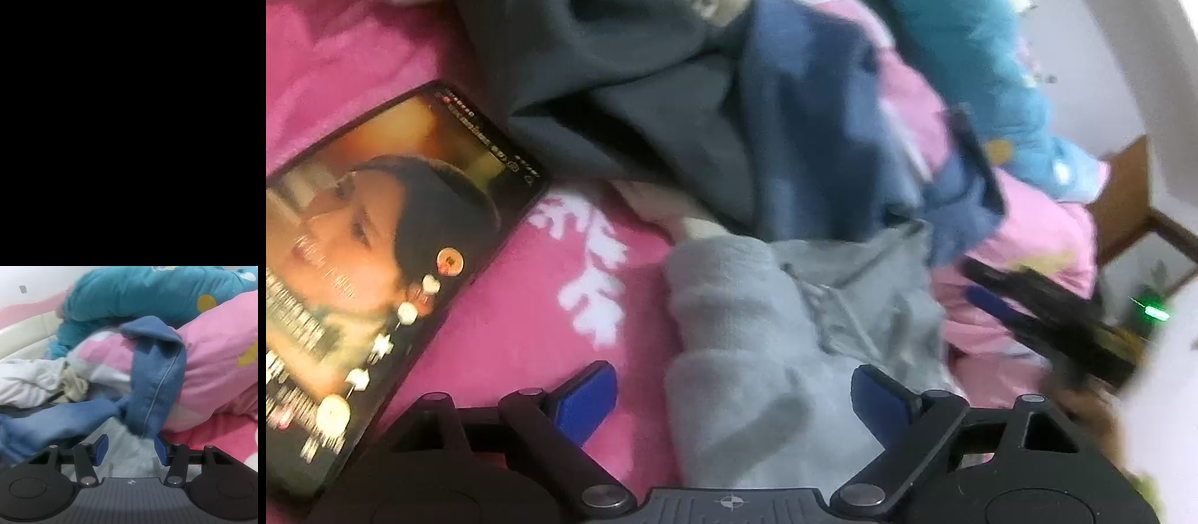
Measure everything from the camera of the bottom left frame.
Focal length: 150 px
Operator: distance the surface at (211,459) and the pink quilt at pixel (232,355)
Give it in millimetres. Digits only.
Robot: 157
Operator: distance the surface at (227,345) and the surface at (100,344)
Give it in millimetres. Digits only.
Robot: 234
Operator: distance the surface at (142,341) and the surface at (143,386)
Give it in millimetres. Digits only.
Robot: 68
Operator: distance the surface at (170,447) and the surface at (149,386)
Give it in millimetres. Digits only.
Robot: 108
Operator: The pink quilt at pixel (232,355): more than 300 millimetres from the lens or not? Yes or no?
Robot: No
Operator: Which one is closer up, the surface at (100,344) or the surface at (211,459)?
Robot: surface at (211,459)
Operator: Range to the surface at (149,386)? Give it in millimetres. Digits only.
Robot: 190
